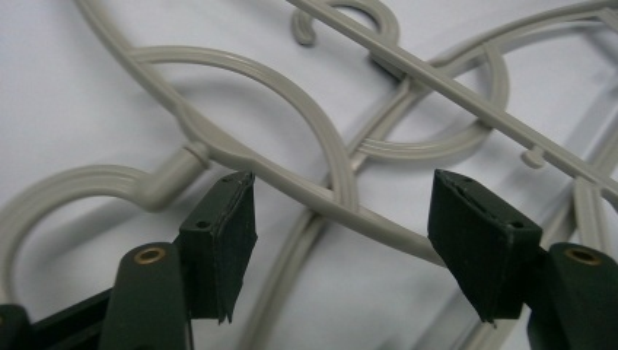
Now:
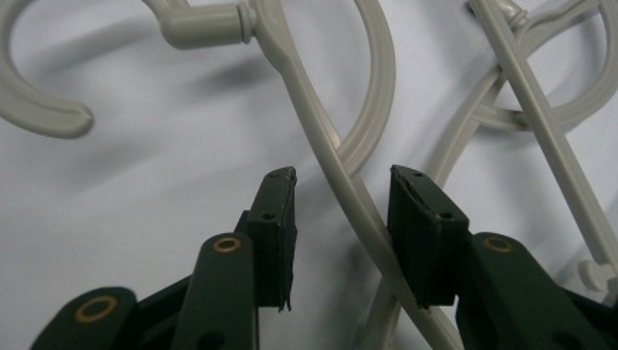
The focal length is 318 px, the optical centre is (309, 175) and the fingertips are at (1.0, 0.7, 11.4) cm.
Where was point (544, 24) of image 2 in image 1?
[437, 68]
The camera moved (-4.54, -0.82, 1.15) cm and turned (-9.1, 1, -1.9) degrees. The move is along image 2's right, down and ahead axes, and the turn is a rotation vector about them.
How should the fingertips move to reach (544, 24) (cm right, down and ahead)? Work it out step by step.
In image 1: (437, 68)
Lens distortion: small
Without the rotation = (437, 68) rotated by (9.1, -1, 1.9) degrees = (444, 14)
Disparity in x = 444 - 544 = -100 px
Pixels from centre = 444 - 309 = 135 px
Depth = (focal length * move right - pixels from centre * move ahead) / disparity = (318 * (-4.54) - 135 * 1.15) / (-100) = (-1443.72 - 155.25) / (-100) = -1598.97 / (-100) = 16.0 cm
Right of the camera ~ 12.0 cm
Down from the camera ~ -7.7 cm
From the fingertips = (right, down, depth) - fingertips = (12.0, -7.7, 16.0) - (1.0, 0.7, 11.4) = (11.0, -8.4, 4.6) cm
Is that point where the fingertips would close? no
